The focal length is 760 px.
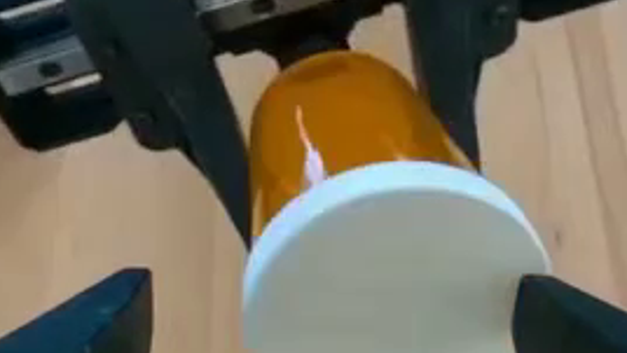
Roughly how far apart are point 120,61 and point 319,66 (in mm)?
55

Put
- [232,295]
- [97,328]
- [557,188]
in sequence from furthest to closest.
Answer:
[557,188]
[232,295]
[97,328]

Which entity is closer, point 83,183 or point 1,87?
point 1,87

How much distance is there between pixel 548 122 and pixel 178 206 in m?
0.243

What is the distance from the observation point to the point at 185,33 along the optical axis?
0.179 metres

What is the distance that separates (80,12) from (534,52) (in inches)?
15.85

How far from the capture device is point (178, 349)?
413 millimetres

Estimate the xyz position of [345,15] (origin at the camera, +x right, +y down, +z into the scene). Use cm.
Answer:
(0.9, -4.6, 21.7)

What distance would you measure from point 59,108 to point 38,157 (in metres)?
0.250

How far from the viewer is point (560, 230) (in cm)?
46.8

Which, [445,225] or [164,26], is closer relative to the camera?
[445,225]

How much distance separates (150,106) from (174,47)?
0.027 m

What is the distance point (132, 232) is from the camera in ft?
1.438

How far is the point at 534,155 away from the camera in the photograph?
488 mm

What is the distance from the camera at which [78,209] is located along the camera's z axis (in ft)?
1.446

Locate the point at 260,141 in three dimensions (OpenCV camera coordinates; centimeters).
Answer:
(-1.1, -0.7, 15.0)

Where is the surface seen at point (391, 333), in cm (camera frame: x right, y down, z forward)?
(1.1, 2.3, 11.1)

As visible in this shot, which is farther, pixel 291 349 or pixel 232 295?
pixel 232 295

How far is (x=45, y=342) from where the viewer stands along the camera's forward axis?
0.077m

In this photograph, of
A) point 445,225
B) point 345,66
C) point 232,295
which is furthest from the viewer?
point 232,295

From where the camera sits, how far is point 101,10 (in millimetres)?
178

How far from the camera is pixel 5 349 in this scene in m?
0.075

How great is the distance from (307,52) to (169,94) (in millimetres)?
56
